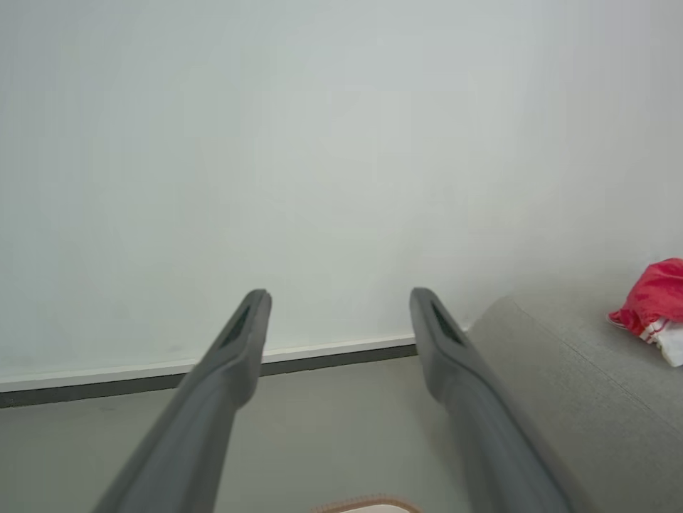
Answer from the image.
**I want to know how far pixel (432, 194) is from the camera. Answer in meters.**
0.71 meters

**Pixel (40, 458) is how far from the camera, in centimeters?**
52 centimeters

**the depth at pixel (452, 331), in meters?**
0.09 meters

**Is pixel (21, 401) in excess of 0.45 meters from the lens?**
Yes

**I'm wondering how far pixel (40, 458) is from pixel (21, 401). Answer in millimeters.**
131 millimeters

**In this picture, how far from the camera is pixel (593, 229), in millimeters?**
932 millimeters

